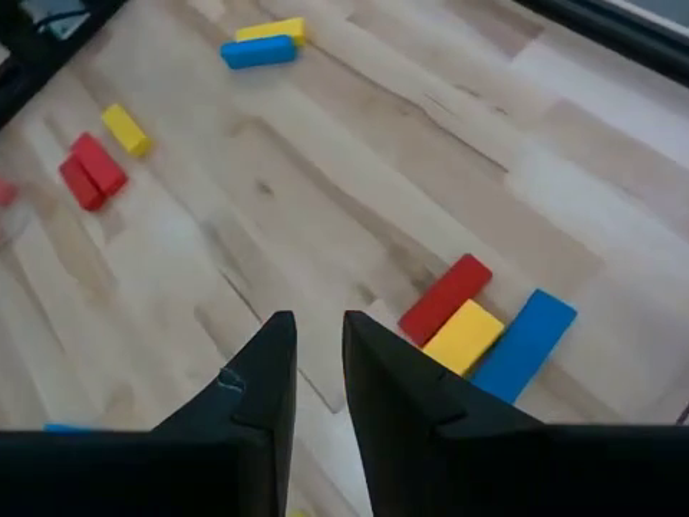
<question>which way does the blue block at (x=513, y=361) need to move to get to the narrow yellow wooden brick at (x=290, y=28)? left or right?</question>
<answer>left</answer>
<question>Moving 0.4 m along the pointing direction, do the gripper's fingertips undershoot the red block at (x=455, y=287)?</question>
<answer>no</answer>
<question>Within the camera frame, is the red block at (x=455, y=287) situated up or down from the narrow yellow wooden brick at (x=290, y=28)?</question>
<answer>down</answer>
